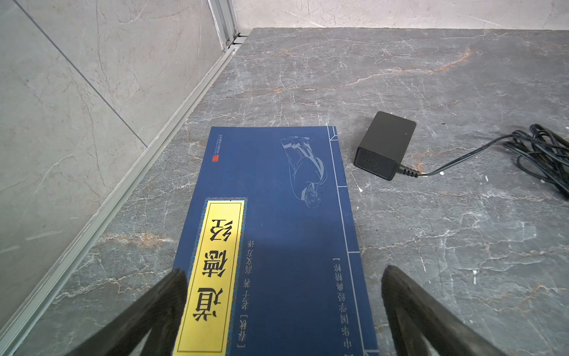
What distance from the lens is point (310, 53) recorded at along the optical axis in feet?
1.020

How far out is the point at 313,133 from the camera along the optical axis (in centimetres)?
19.9

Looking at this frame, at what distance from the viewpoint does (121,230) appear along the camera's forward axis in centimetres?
17.4

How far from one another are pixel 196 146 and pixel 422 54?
322mm

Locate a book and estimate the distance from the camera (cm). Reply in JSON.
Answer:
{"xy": [277, 215], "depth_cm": 15.5}

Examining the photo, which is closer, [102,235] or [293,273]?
[293,273]

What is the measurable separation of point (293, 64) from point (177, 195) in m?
0.232

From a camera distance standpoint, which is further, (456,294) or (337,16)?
(337,16)

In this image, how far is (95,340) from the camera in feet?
0.207

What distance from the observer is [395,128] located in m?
0.174

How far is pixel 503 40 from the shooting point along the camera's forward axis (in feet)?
0.906

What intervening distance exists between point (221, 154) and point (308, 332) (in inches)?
5.68

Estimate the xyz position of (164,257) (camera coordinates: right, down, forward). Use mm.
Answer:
(-94, 65, 157)

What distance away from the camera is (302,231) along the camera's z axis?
14.7 centimetres

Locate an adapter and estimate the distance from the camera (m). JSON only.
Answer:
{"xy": [384, 144], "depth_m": 0.165}

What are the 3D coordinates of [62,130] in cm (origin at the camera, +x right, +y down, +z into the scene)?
(-23.1, -3.7, 20.8)

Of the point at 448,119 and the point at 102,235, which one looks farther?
the point at 448,119

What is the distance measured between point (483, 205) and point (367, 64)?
0.678 feet

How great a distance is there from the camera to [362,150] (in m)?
0.168
